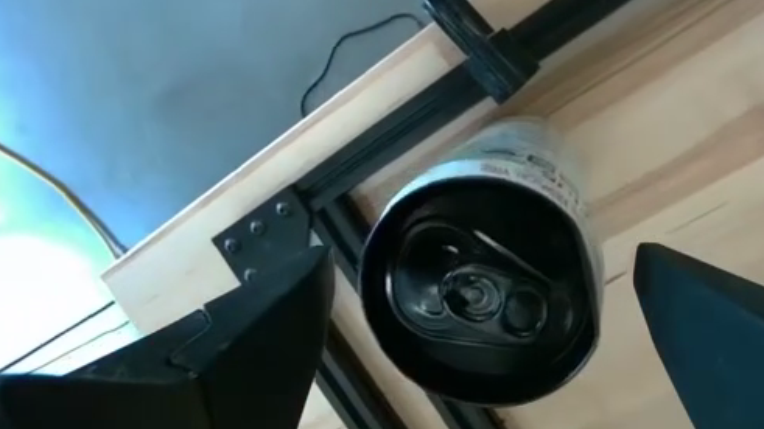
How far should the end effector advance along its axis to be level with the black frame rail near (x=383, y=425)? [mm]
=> 127
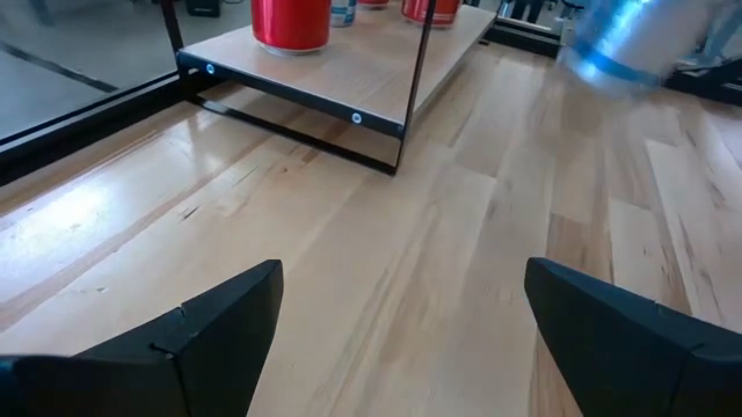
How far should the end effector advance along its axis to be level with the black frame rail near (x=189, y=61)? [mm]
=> 227
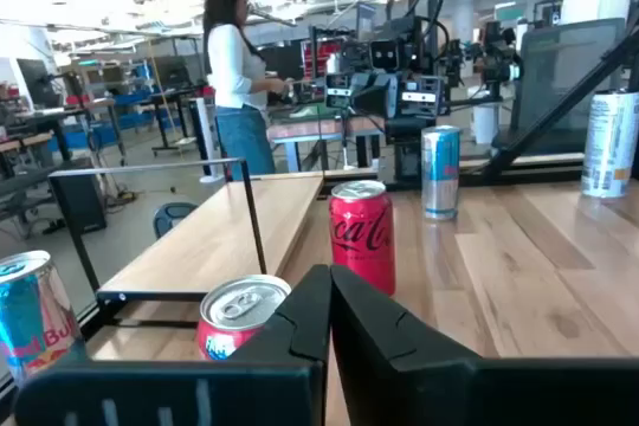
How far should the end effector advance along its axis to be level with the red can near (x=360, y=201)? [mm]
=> 250
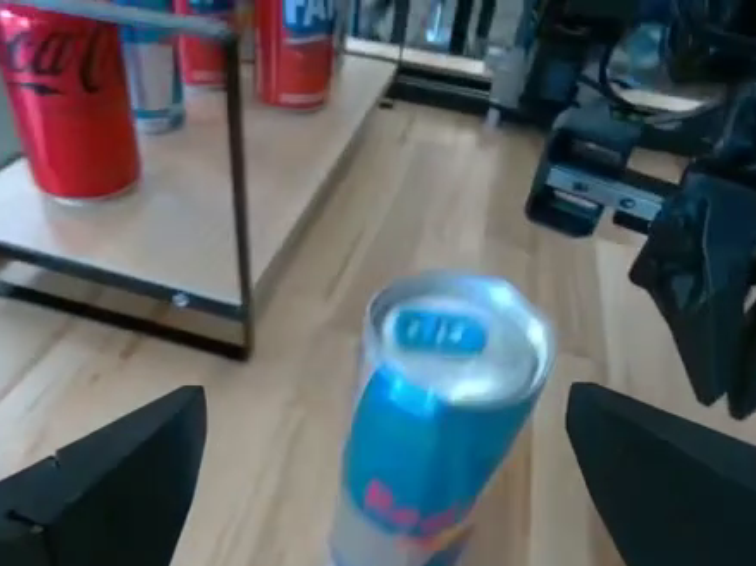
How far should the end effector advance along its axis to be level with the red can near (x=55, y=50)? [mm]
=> 208
